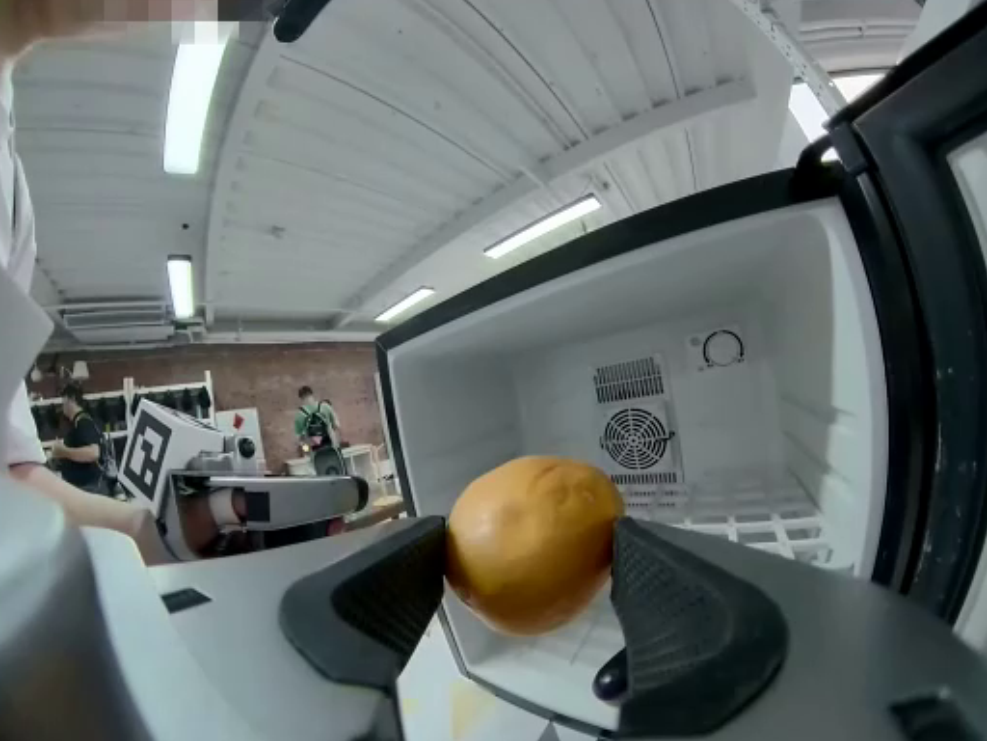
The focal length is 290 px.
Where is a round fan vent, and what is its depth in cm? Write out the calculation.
Location: (639, 442)
Edge pixels: (609, 419), (662, 458)
Size in pixels = √((662 − 609)² + (458 − 419)²) = 66 px
True size ≈ 8.3 cm
Depth = focal length × true size / size in pixels = 290 × 8.3 / 66 = 36.5 cm
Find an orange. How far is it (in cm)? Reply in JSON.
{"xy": [533, 545], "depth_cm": 8.4}
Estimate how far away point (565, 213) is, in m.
2.200
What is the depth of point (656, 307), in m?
0.267
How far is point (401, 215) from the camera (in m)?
2.329
